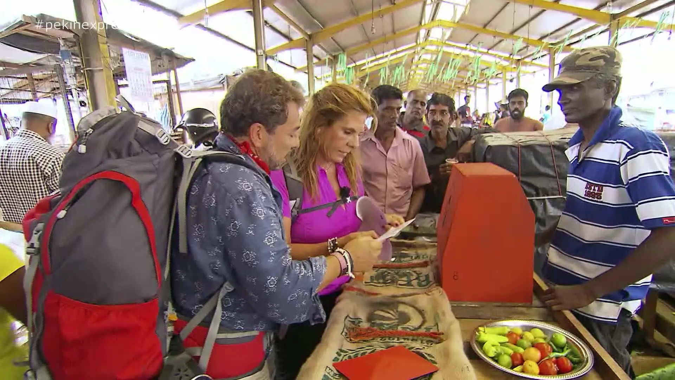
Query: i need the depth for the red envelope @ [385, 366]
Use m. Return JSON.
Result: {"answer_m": 1.262}
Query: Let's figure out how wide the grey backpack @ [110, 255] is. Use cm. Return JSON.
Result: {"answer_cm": 41.9}
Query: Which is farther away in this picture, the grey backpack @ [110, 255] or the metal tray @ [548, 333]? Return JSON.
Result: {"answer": "metal tray"}
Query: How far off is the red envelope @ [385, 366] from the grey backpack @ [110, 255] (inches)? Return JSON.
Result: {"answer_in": 30.1}
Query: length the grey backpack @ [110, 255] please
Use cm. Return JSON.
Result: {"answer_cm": 59.0}
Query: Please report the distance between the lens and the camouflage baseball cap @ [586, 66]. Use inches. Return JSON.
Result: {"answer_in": 62.6}
